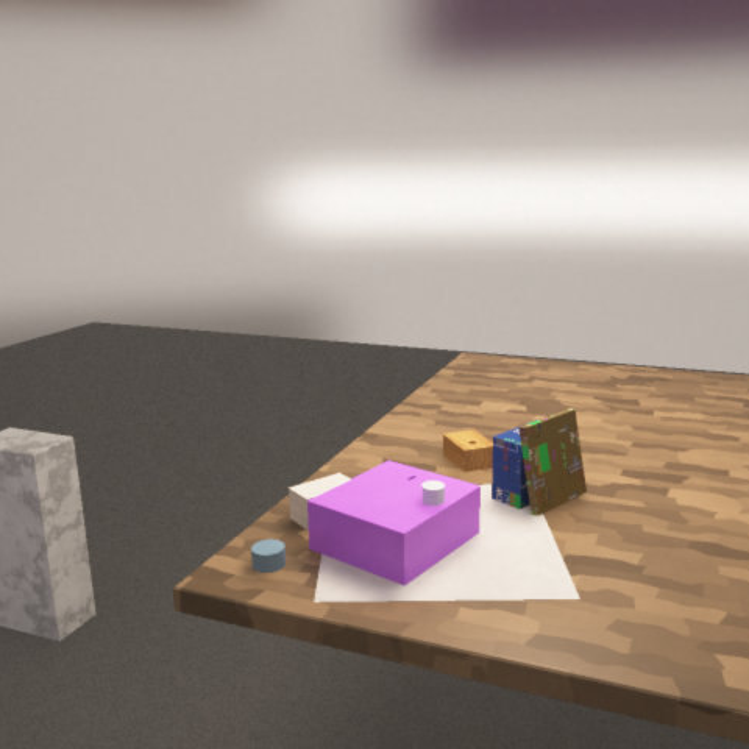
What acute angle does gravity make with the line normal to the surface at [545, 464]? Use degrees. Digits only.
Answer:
77
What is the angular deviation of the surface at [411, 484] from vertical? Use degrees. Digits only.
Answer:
90
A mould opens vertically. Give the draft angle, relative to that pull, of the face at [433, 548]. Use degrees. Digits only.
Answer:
0
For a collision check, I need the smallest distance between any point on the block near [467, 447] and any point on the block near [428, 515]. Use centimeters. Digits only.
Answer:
15
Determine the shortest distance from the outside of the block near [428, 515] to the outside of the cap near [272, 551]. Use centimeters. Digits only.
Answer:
3
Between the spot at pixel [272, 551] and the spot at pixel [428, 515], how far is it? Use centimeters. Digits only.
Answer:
17
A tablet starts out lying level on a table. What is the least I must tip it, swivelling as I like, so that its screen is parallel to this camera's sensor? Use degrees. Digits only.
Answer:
74
